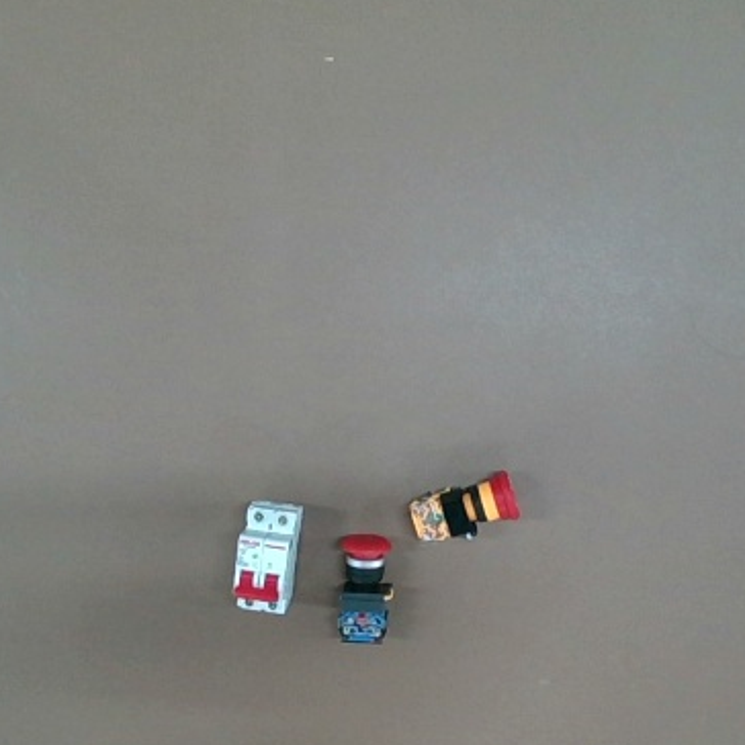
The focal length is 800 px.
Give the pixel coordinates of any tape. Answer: tape not visible
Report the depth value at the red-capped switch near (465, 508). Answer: approx. 58.3 cm
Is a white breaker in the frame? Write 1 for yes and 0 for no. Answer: 1
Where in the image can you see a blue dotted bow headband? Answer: no blue dotted bow headband visible
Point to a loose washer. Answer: can't see any loose washer
